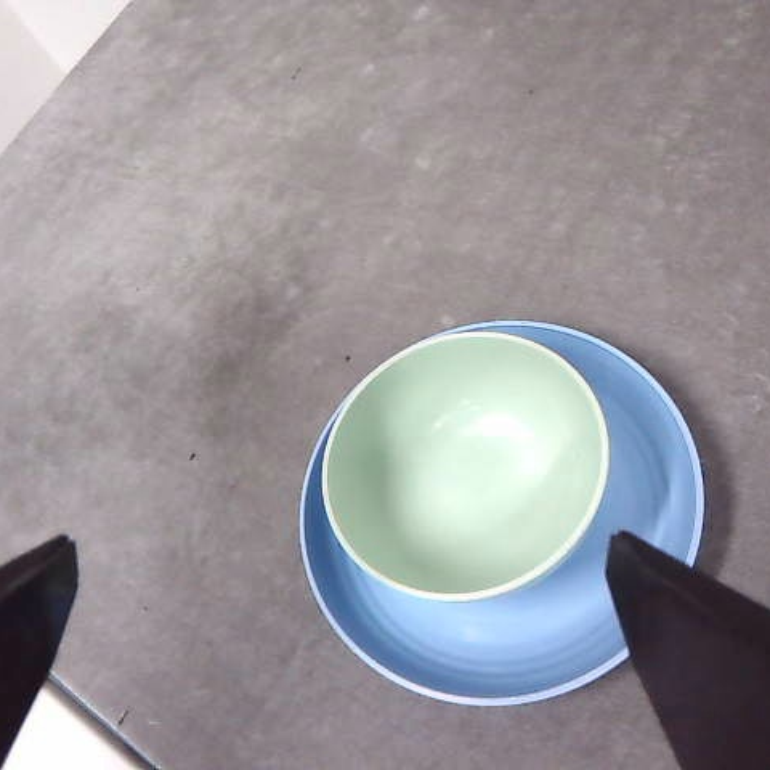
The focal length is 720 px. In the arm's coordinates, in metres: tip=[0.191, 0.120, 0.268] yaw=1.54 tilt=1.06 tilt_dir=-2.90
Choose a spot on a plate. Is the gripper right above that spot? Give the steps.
Plate: pixel (526, 645)
Spot straight below the gripper: below the picture
Error right in the picture: about -0.017 m
Error up in the picture: about 0.052 m
Picture right, in the arm's axes = (cos(yaw), sin(yaw)) = (cos(1.54), sin(1.54)) = (0.031, 1.000)
Picture up, in the arm's axes = (-sin(yaw), cos(yaw)) = (-1.000, 0.031)
Move = error right * picture right + error up * picture up = -0.017 * (0.031, 1.000) + 0.052 * (-1.000, 0.031) = (-0.053, -0.015) m
Goal = tip + move = (0.191, 0.120) + (-0.053, -0.015) = (0.138, 0.105) m
Distance to move = sqrt((-0.053)^2 + (-0.015)^2) = 0.055 m
Lined up (within 0.02 m)? 0.055 >= 0.02, so no
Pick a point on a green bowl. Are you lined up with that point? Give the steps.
Green bowl: pixel (466, 466)
Spot straight below the gripper: below the picture
Error right in the picture: about -0.035 m
Error up in the picture: about 0.147 m
Picture right, in the arm's axes = (cos(yaw), sin(yaw)) = (cos(1.54), sin(1.54)) = (0.031, 1.000)
Picture up, in the arm's axes = (-sin(yaw), cos(yaw)) = (-1.000, 0.031)
Move = error right * picture right + error up * picture up = -0.035 * (0.031, 1.000) + 0.147 * (-1.000, 0.031) = (-0.148, -0.030) m
Goal = tip + move = (0.191, 0.120) + (-0.148, -0.030) = (0.043, 0.090) m
Distance to move = sqrt((-0.148)^2 + (-0.030)^2) = 0.151 m
Lined up (within 0.02 m)? 0.151 >= 0.02, so no
